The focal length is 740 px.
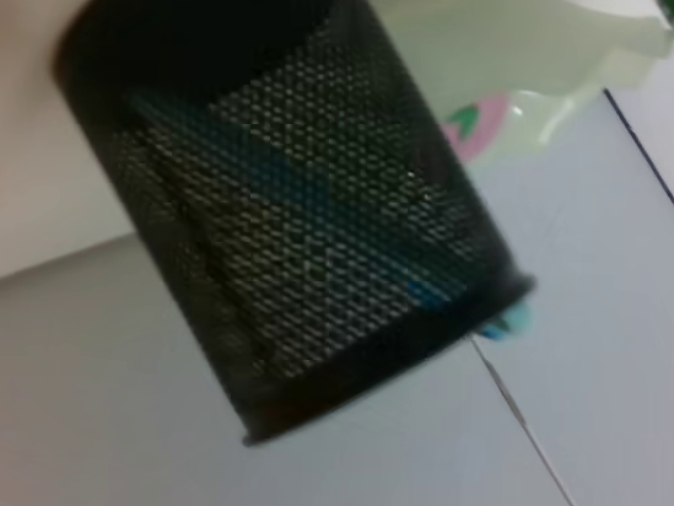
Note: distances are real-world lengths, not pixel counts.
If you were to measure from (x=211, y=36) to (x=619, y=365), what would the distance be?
0.503 metres

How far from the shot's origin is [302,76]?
173 millimetres

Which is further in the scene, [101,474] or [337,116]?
[101,474]

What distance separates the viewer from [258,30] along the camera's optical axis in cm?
17.6

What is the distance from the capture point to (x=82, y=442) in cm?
32.7

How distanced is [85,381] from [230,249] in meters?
0.202

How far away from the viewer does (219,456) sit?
0.360 metres

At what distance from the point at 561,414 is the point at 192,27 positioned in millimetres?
428

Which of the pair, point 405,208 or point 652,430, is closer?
point 405,208

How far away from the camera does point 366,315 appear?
0.159 m

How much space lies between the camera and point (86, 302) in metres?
0.354

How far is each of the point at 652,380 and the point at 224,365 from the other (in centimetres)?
52.8

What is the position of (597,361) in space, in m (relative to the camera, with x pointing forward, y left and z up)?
(0.575, -0.200, -0.084)

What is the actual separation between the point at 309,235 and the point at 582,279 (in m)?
0.495

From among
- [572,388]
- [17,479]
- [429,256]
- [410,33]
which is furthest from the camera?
[572,388]

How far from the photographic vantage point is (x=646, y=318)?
64.4 centimetres

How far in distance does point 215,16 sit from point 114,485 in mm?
228

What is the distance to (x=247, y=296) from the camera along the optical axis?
16.5 cm

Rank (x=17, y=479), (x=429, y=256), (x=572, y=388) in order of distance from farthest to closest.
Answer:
(x=572, y=388)
(x=17, y=479)
(x=429, y=256)

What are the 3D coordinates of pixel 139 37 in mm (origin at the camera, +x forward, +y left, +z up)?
(180, 47, 51)

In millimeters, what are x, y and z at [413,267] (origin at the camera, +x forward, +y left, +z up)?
(161, -17, -3)

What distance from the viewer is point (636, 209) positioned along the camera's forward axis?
72.1cm

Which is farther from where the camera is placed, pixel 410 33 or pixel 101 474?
pixel 101 474
